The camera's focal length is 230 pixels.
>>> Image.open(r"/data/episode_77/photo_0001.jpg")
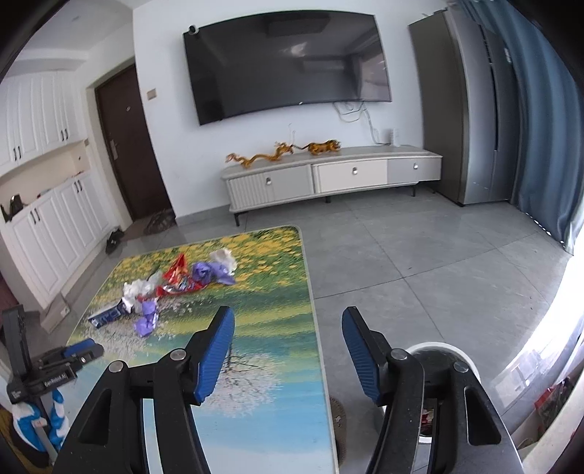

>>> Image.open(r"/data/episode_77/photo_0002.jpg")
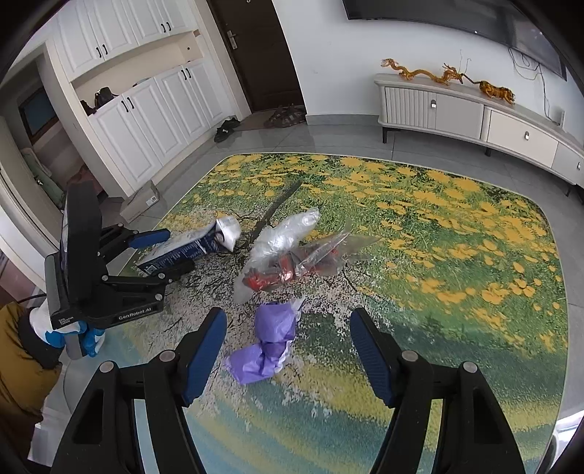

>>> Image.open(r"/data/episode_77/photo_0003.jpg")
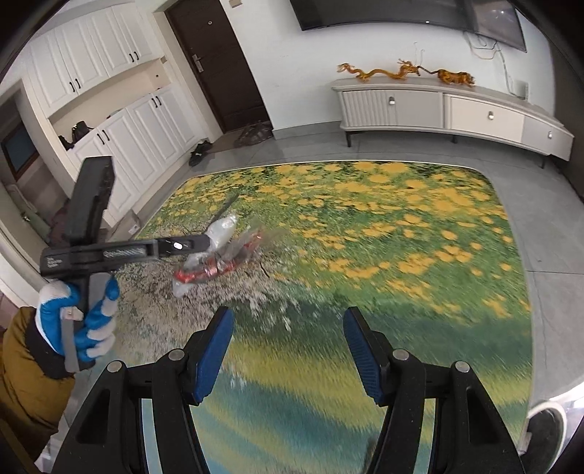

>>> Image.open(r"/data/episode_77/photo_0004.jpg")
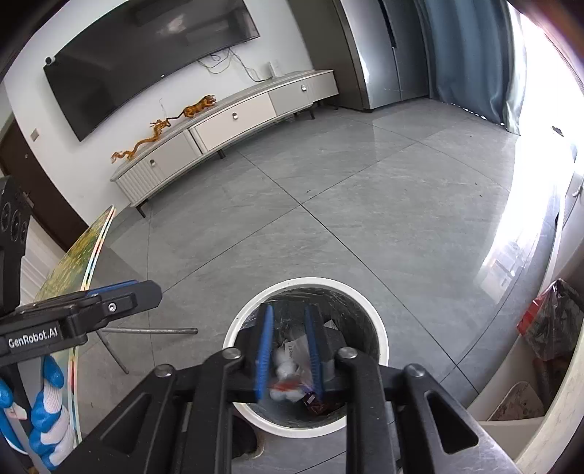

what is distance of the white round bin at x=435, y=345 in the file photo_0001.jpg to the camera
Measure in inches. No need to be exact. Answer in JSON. {"estimate_in": 16}
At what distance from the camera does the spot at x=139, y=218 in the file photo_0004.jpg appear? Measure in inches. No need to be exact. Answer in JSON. {"estimate_in": 57}
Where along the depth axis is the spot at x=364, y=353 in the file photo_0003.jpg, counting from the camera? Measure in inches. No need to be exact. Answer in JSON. {"estimate_in": 3}
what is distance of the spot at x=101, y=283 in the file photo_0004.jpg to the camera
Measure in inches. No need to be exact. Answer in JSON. {"estimate_in": 44}
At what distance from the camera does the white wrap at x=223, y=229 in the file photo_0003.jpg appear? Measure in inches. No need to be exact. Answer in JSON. {"estimate_in": 9}
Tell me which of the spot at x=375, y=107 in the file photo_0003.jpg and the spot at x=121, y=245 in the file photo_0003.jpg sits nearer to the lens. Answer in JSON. {"estimate": "spot at x=121, y=245 in the file photo_0003.jpg"}
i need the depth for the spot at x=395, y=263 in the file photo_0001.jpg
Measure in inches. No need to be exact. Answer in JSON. {"estimate_in": 42}
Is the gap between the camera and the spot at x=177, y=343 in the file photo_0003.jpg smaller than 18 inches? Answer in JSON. {"estimate": true}
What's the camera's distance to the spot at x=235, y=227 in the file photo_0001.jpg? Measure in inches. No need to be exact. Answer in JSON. {"estimate_in": 66}
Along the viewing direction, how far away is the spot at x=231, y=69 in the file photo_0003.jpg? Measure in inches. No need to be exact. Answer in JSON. {"estimate_in": 67}
